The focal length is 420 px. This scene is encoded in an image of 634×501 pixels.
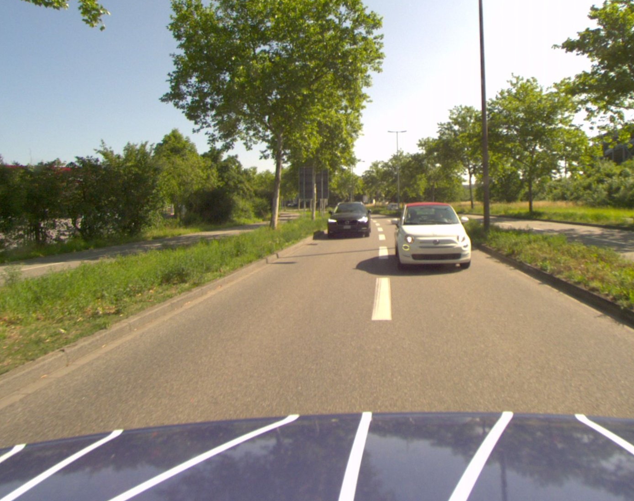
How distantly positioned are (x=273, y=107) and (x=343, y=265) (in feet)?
26.0

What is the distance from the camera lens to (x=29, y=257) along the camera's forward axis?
14620 millimetres

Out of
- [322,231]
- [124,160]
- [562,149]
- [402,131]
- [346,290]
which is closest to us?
[346,290]

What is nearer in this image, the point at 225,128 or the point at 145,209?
the point at 225,128

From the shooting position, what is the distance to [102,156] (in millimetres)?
22472

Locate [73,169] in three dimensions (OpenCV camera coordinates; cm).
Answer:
(-998, -344, 1848)

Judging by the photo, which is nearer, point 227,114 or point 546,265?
point 546,265

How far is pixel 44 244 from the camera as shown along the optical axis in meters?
17.0

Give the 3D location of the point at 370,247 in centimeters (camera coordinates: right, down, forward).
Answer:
(205, -13, 1508)

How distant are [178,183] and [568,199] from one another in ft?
168

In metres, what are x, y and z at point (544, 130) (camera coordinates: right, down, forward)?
(17.74, -9.25, 29.58)

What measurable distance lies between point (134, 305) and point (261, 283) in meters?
2.71

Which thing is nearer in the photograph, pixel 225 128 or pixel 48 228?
pixel 48 228

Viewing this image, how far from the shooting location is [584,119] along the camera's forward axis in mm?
22106

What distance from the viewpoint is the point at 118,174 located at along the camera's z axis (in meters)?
20.0

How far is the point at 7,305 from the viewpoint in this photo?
694 cm

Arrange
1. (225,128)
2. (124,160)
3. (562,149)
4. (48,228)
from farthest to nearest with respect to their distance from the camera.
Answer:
(562,149)
(124,160)
(225,128)
(48,228)

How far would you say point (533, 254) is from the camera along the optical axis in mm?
9471

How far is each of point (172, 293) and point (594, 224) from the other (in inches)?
824

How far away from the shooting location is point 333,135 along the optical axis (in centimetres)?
2923

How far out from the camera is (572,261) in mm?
8315

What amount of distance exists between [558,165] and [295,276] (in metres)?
29.5

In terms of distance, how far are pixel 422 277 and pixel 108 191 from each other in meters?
16.7
